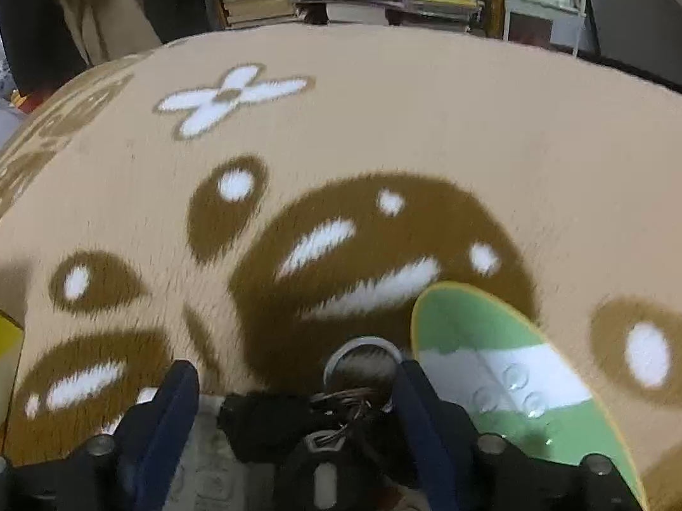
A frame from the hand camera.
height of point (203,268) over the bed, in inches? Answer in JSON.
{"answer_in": 0.0}
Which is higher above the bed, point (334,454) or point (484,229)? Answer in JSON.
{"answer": "point (334,454)"}
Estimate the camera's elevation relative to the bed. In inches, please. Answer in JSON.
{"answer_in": 5.0}
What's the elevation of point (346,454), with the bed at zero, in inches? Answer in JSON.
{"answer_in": 1.0}
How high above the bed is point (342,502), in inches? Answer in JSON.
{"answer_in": 0.9}
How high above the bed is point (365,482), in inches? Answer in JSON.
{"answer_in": 0.9}
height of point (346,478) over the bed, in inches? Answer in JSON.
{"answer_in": 1.0}
